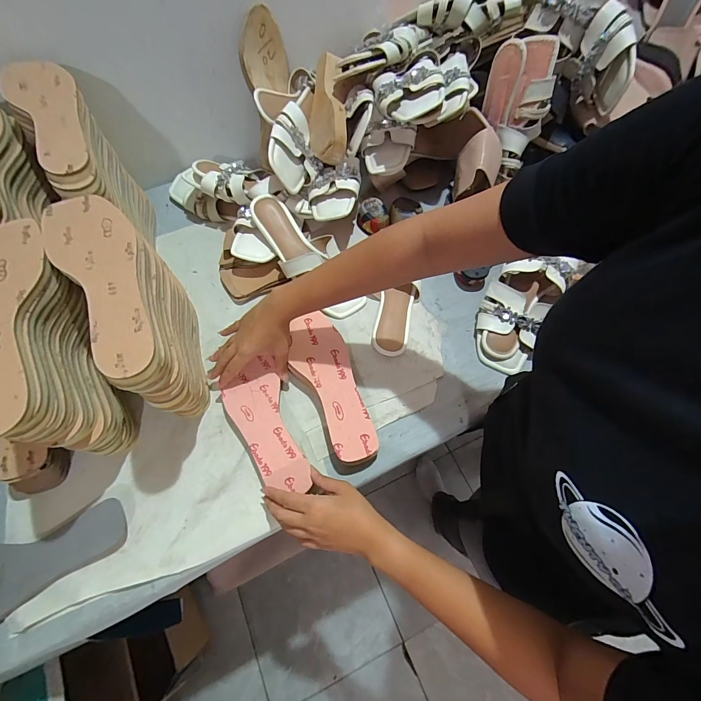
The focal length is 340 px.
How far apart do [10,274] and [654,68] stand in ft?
2.924

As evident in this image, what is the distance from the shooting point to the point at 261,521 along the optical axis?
1.415 feet

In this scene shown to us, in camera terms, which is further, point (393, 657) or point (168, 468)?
point (393, 657)

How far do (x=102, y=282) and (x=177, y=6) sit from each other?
1.397ft

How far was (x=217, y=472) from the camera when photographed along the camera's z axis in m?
0.457

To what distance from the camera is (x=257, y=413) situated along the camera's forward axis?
464 millimetres

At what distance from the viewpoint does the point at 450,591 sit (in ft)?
1.044

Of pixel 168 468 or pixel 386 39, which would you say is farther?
pixel 386 39

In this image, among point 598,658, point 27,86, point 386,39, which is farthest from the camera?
point 386,39

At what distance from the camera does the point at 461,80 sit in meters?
0.529

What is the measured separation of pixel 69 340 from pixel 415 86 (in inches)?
22.71

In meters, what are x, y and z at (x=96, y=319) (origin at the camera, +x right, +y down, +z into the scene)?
(-0.238, -0.029, 0.316)

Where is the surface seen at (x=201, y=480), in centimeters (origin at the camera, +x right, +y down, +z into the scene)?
(-20.0, 17.5, 45.4)

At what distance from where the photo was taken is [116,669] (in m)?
0.809

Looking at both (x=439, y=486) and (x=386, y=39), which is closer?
(x=386, y=39)

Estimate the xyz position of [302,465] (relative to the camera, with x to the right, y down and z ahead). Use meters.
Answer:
(-0.062, 0.148, 0.435)

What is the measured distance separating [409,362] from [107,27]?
659 mm

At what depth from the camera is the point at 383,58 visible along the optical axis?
518mm

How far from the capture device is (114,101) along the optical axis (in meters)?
0.535

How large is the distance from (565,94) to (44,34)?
0.808m

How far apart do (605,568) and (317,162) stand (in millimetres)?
615

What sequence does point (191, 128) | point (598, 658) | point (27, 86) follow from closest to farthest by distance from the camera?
point (598, 658) → point (27, 86) → point (191, 128)

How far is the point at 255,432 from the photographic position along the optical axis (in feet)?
1.485
